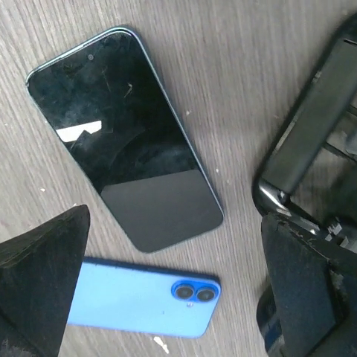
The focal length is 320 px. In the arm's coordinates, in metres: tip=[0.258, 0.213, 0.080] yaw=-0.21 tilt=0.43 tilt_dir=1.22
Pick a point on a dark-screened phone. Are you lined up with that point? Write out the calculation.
Dark-screened phone: pixel (123, 142)
Going straight down, the gripper lands at: (167, 160)
Offset right in the picture ≈ -0.028 m
Offset up in the picture ≈ 0.012 m
Picture right, in the arm's axes = (cos(yaw), sin(yaw)) = (cos(-0.21), sin(-0.21)) = (0.978, -0.208)
Picture up, in the arm's axes = (-sin(yaw), cos(yaw)) = (0.208, 0.978)
Move = offset right × picture right + offset up × picture up = -0.028 × (0.978, -0.208) + 0.012 × (0.208, 0.978) = (-0.025, 0.018) m
Target = tip + move = (0.258, 0.213) + (-0.025, 0.018) = (0.233, 0.231) m
Length of the move = √((-0.025)² + 0.018²) = 0.031 m
Lined up (within 0.02 m)? 0.031 ≥ 0.02, so no
